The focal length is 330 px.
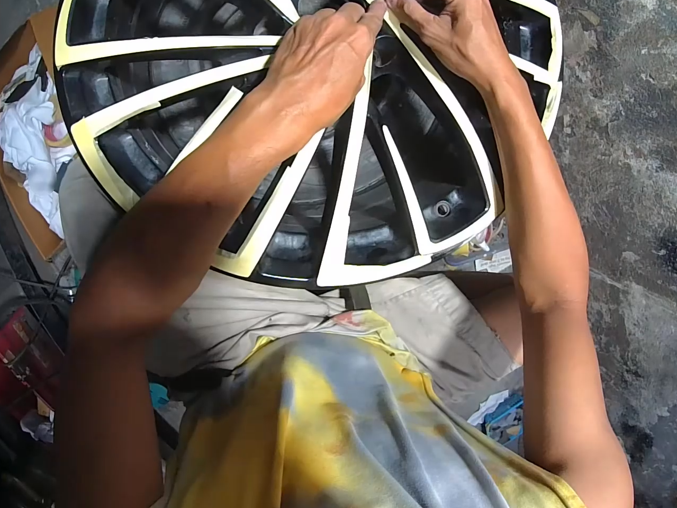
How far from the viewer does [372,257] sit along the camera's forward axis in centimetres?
31.6

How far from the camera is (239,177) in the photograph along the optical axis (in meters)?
0.205

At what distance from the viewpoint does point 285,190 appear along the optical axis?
26.9 cm

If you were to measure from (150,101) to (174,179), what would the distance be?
8.7cm

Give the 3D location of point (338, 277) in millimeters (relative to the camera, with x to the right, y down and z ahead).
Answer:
(0, 21, 297)

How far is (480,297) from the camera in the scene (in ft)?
1.458

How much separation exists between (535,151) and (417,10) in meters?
0.166

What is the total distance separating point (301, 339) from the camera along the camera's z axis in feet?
1.251

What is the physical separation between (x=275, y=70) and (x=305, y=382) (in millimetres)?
276

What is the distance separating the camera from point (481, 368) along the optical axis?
0.418 metres

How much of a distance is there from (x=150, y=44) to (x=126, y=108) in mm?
58

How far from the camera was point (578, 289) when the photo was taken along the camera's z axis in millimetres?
253

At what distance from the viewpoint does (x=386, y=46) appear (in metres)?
0.309

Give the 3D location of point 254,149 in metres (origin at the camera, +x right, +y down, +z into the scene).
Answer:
(-0.055, -0.068, 0.202)

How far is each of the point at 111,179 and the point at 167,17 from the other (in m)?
0.343

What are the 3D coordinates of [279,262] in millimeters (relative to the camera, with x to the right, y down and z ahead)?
(-55, 8, 300)

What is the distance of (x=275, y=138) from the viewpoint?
0.204 metres

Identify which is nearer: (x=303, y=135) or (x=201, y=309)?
(x=303, y=135)

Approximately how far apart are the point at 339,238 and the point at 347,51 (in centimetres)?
15.7
